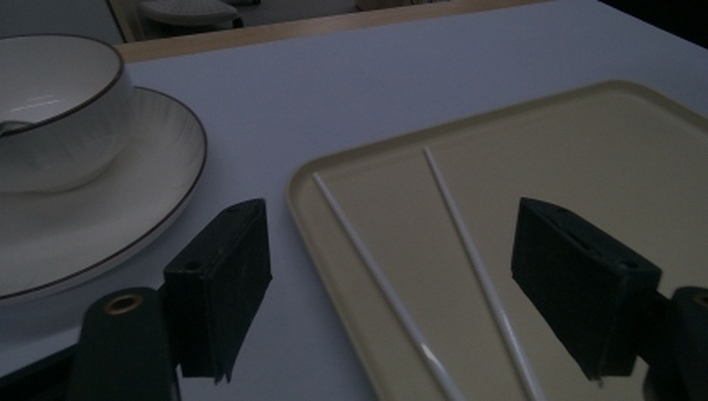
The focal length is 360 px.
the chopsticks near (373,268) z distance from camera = 213 millimeters.
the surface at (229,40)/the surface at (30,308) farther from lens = The surface at (229,40).
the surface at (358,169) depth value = 270 millimeters.
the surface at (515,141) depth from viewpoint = 306 millimeters.
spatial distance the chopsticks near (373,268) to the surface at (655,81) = 412 millimeters.
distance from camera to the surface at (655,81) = 400 millimeters.
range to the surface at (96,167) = 216 millimeters.
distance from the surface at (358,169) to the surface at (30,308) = 206 millimeters.
